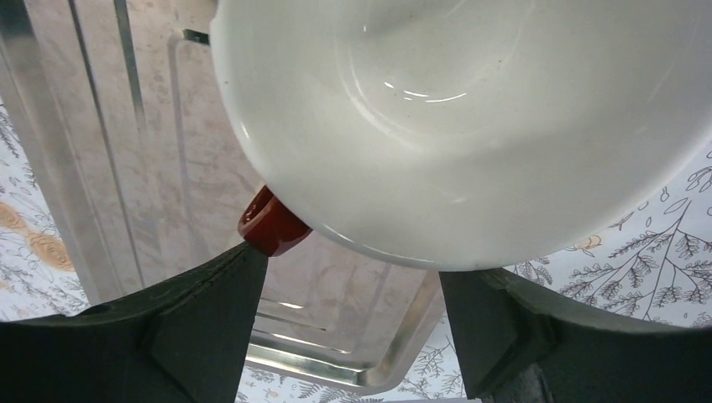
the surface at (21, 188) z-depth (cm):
23.6
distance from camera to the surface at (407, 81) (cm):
14.6
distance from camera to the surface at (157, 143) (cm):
19.8
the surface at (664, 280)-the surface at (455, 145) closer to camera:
surface at (455, 145)
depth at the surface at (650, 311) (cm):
22.3
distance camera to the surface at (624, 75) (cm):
11.0
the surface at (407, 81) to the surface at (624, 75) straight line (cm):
7.2
